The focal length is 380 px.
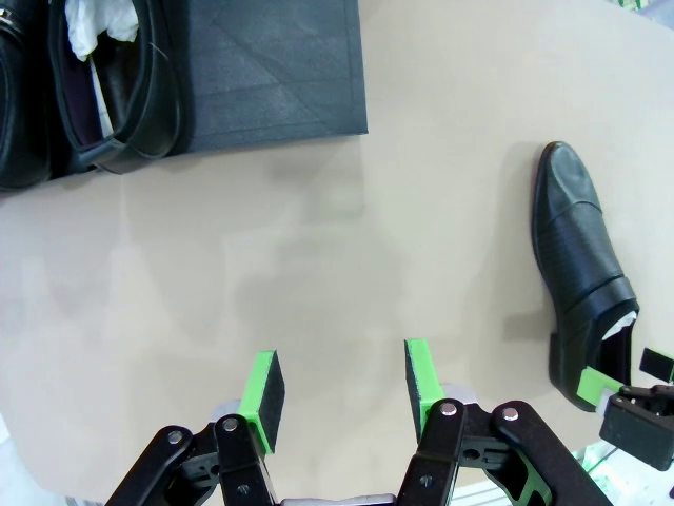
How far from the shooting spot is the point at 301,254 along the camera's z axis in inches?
13.34

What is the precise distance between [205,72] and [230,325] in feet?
0.72

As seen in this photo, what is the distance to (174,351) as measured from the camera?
0.34 metres

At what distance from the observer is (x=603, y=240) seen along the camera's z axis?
0.992ft

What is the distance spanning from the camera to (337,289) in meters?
0.34

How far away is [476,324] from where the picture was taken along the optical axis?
361 millimetres

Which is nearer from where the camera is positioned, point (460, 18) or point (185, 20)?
point (185, 20)

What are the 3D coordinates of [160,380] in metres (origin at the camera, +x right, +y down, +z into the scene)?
(-0.177, 0.119, 0.340)

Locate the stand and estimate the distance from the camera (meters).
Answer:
[274,74], 0.252 meters

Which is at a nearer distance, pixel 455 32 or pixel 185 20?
pixel 185 20

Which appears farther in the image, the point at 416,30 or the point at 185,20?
the point at 416,30

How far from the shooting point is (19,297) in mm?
316

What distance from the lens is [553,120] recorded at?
34.5cm

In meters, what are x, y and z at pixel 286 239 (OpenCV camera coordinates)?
(-0.046, -0.018, 0.336)

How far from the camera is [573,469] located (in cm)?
6.9

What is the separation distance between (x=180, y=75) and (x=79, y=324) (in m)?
0.26

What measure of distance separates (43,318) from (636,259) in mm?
692

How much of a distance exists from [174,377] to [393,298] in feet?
0.74
